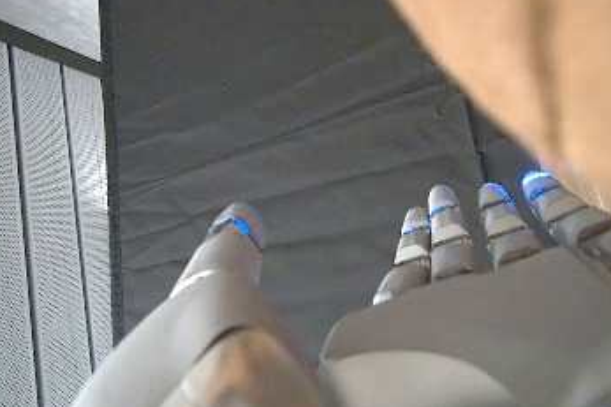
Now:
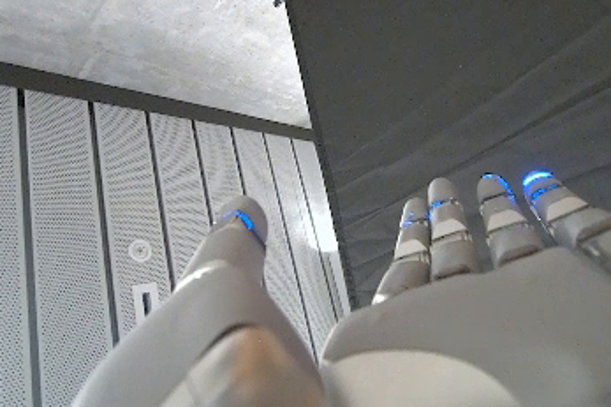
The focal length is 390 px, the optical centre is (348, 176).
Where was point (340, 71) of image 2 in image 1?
[146, 12]
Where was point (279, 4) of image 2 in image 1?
out of view
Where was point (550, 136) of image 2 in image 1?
[336, 135]
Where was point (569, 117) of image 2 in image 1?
[354, 120]
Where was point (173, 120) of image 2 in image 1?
out of view
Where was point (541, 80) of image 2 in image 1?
[337, 78]
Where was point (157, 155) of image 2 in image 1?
out of view
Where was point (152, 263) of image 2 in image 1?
out of view
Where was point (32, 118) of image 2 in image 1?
out of view
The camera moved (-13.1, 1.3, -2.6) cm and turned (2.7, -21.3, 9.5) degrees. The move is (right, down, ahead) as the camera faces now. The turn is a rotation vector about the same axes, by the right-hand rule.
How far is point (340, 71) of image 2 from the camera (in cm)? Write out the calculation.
Same point in image 1: (146, 12)
Lens distortion: small, but non-square pixels can throw off triangulation
Depth by eye ≈ 106.4 cm
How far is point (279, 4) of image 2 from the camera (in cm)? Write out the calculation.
Same point in image 1: out of view, so can't triangulate
Depth by eye ≈ 132.6 cm
